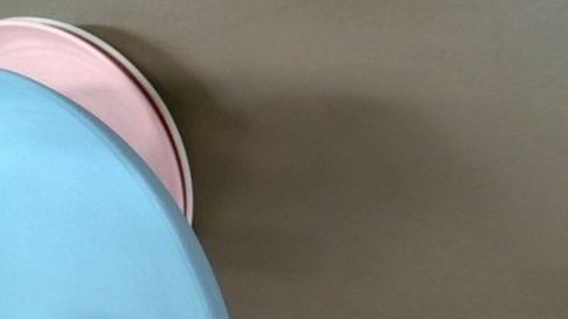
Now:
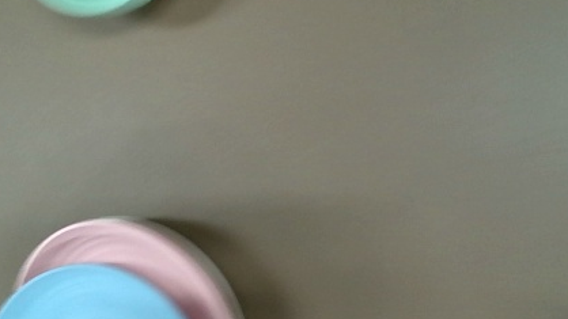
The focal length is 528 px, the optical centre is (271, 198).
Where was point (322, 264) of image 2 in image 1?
[307, 89]
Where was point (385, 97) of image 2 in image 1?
out of view
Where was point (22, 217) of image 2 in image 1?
out of view
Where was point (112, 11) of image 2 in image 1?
out of view
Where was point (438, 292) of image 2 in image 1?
[456, 132]
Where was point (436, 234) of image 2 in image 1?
[464, 52]
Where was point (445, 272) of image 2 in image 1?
[468, 105]
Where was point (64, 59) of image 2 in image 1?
out of view
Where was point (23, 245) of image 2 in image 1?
out of view
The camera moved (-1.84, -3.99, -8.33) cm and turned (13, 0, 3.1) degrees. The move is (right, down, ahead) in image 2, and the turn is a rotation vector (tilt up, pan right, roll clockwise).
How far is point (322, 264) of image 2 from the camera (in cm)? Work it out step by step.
Match in image 1: (307, 89)
Lens distortion: small
Without the rotation = (307, 89) rotated by (-13, 0, -3.1) degrees = (304, 209)
Parallax in y = 209 − 264 = -55 px
Pixels from centre = 209 − 198 = 11 px
Depth = (focal length × move down − pixels from centre × move ahead) ÷ parallax = (528 × (-3.99) − 11 × (-8.33)) ÷ (-55) = (-2106.72 − (-91.63)) ÷ (-55) = -2015.09 ÷ (-55) = 36.6 cm
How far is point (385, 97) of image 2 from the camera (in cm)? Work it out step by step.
Match in image 1: out of view, so can't triangulate
Depth by eye ≈ 34.9 cm
